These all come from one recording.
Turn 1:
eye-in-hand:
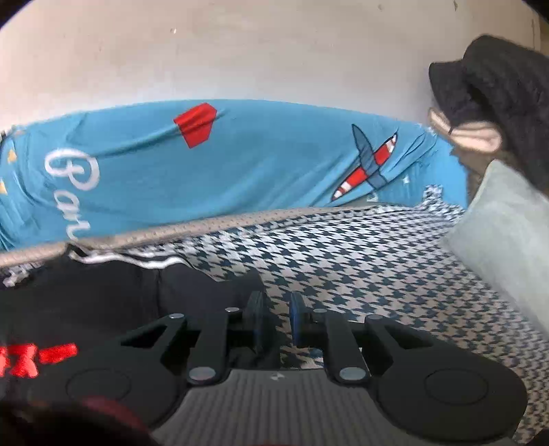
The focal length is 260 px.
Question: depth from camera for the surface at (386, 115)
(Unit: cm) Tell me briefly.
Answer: 50.9 cm or so.

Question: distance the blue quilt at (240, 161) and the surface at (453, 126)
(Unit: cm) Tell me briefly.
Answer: I'd say 47.9 cm.

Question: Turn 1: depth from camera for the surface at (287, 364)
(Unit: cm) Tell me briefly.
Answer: The camera is 19.5 cm from the surface at (287, 364).

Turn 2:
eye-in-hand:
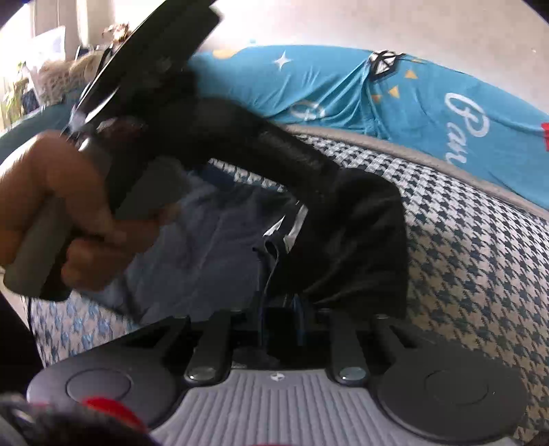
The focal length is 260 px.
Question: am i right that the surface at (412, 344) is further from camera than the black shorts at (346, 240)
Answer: No

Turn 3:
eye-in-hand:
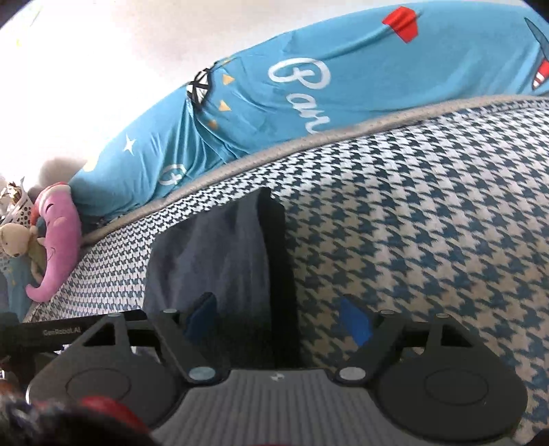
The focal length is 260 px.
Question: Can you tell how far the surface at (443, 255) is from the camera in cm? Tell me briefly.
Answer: I'd estimate 17.0 cm.

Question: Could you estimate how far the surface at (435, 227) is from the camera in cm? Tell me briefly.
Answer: I'd estimate 18.6 cm.

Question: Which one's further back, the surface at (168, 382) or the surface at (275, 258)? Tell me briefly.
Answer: It would be the surface at (275, 258).

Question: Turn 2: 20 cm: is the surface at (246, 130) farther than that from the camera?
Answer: No

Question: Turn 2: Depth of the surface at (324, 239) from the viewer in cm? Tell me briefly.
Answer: It's roughly 21.2 cm from the lens.

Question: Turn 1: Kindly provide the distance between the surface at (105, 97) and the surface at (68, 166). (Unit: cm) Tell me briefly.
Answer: ~13.6 cm

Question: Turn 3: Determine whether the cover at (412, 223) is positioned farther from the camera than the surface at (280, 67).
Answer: No

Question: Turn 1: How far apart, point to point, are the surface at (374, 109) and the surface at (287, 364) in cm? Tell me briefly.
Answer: My estimate is 53.4 cm.

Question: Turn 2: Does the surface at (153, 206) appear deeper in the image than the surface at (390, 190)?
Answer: No

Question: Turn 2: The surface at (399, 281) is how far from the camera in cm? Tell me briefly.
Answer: About 18.0 cm.

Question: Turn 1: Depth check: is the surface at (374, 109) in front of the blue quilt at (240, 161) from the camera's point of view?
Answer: No

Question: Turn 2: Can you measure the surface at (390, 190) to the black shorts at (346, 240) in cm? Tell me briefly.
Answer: Close to 6.6 cm.

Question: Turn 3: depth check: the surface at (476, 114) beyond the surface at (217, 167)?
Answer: No

